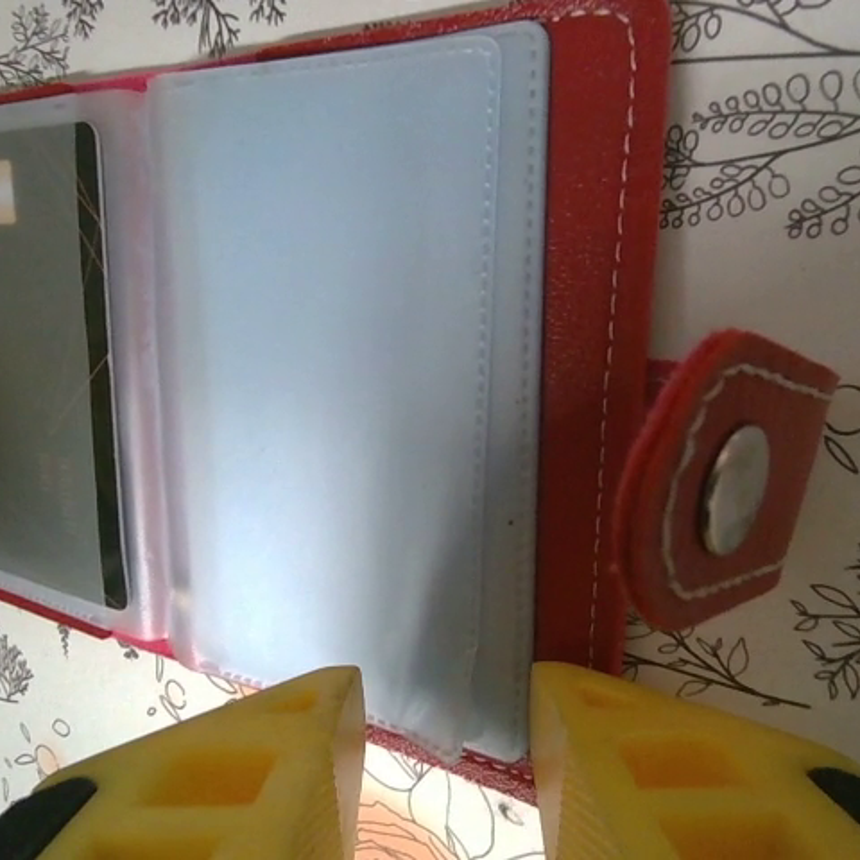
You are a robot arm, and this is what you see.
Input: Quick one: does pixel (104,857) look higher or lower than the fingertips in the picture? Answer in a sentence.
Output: Pixel (104,857) is lower in the picture.
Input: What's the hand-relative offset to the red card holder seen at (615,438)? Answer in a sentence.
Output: To land the fingertips on the red card holder, translate the gripper 0.8 in to the right, 1.3 in up and 0.3 in forward.
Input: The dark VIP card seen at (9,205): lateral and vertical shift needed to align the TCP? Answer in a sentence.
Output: Depth aside, aligning with the dark VIP card needs a move of 3.2 in to the left and 2.2 in up.
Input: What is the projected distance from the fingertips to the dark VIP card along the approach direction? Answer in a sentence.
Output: Along the tool axis, the dark VIP card sits beyond the tool tip by 2.7 in.
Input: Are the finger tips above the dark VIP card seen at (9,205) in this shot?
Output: No.
